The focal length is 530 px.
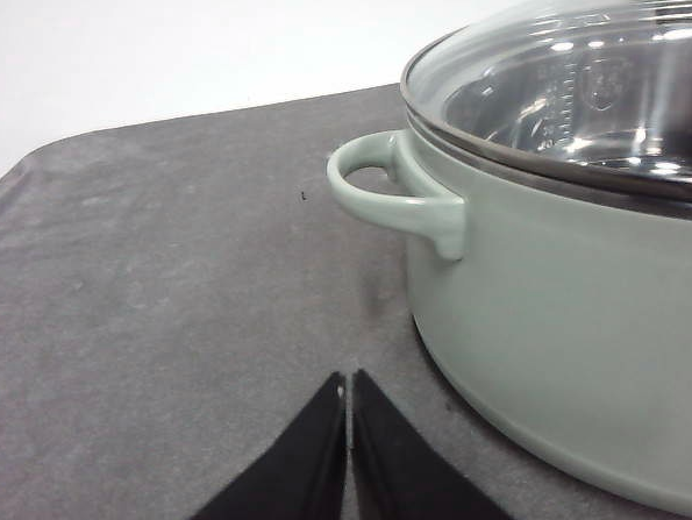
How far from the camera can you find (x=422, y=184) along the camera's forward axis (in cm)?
19.6

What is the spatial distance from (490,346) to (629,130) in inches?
8.15

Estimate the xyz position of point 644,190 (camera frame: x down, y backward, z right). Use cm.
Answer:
(-1.7, -13.0, 7.4)

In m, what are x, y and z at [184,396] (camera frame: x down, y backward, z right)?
(0.076, -0.297, -0.090)

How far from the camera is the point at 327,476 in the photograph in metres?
0.084

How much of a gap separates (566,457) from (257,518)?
0.164 metres

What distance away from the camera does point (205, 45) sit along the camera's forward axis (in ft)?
2.258

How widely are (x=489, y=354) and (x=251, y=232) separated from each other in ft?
0.914

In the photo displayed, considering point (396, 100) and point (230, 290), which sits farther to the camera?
point (396, 100)

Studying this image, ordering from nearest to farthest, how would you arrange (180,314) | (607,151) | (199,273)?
(607,151), (180,314), (199,273)

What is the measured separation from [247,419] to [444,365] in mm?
108

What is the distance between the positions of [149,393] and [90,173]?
15.49 inches

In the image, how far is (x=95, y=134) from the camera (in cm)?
73.1

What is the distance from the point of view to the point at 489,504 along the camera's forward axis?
0.074 metres

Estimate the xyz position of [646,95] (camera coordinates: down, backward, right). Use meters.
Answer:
(-0.098, -0.314, 0.179)

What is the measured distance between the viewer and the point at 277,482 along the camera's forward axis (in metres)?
0.080

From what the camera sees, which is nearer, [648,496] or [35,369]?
[648,496]

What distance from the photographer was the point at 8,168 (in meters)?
0.731

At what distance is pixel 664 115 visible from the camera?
31.6 centimetres

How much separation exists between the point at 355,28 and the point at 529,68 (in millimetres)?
453

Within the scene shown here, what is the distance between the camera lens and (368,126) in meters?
0.610

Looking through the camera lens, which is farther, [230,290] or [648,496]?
[230,290]

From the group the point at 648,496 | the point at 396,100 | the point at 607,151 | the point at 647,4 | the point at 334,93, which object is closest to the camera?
the point at 648,496
